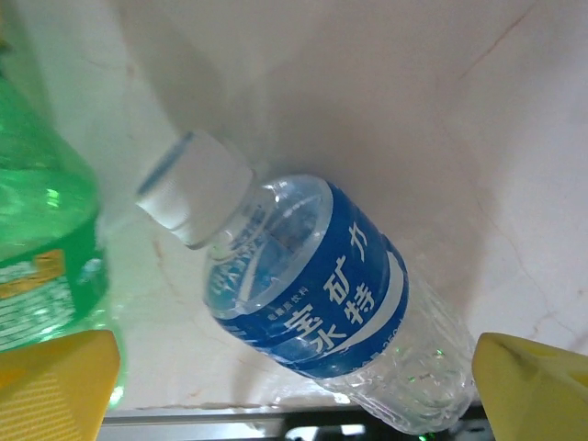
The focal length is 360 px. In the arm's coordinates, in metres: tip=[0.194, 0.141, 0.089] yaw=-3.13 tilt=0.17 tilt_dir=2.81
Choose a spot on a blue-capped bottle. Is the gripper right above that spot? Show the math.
Blue-capped bottle: pixel (307, 284)
Going straight down, the gripper lands at: (290, 317)
Offset right in the picture ≈ 0.005 m
Offset up in the picture ≈ 0.010 m
Picture right, in the arm's axes = (cos(yaw), sin(yaw)) = (cos(-3.13), sin(-3.13)) = (-1.000, -0.012)
Picture up, in the arm's axes = (-sin(yaw), cos(yaw)) = (0.012, -1.000)
Move = offset right × picture right + offset up × picture up = 0.005 × (-1.000, -0.012) + 0.010 × (0.012, -1.000) = (-0.005, -0.010) m
New position = tip + move = (0.194, 0.141) + (-0.005, -0.010) = (0.189, 0.131) m
Length of the move = √((-0.005)² + (-0.010)²) = 0.011 m
Lined up (within 0.02 m)? 0.011 < 0.02, so yes
